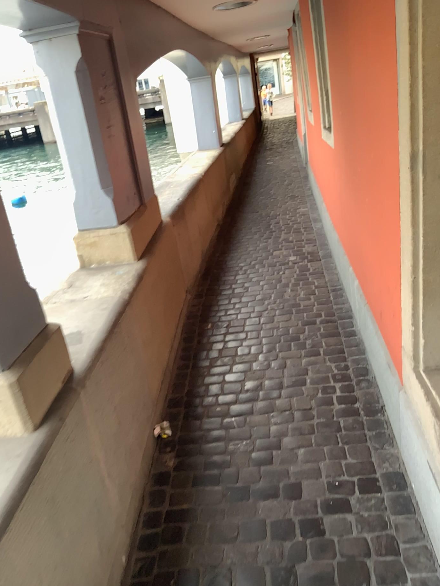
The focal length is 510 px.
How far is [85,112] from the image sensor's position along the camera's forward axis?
95.8 inches

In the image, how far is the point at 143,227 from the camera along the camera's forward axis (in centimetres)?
305

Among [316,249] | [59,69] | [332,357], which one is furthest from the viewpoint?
[316,249]

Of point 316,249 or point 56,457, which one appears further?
point 316,249

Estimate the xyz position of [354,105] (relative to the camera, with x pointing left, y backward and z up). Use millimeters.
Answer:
(-590, -2246, 824)

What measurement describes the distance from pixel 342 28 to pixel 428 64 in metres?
1.13

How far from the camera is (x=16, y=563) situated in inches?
44.2

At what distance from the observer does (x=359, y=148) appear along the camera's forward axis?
89.4 inches

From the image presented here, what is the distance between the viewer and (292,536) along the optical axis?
1768 millimetres

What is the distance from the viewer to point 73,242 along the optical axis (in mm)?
2694

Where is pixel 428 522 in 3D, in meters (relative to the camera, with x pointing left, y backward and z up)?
(-0.67, -1.66, -0.74)

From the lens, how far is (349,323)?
309cm

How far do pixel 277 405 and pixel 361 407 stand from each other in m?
0.39

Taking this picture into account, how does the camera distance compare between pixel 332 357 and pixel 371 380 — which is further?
pixel 332 357

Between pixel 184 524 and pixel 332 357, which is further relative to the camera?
pixel 332 357

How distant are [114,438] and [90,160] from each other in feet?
4.46

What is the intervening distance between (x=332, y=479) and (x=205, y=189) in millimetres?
3370

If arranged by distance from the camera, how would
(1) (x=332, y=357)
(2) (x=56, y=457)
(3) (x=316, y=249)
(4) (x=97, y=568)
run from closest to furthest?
1. (2) (x=56, y=457)
2. (4) (x=97, y=568)
3. (1) (x=332, y=357)
4. (3) (x=316, y=249)

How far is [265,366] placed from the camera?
280 cm

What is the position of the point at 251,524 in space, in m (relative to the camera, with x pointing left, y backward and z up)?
(-0.11, -1.84, -0.83)

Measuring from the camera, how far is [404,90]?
4.61 feet

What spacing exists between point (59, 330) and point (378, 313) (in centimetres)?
132

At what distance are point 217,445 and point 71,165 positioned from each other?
151cm
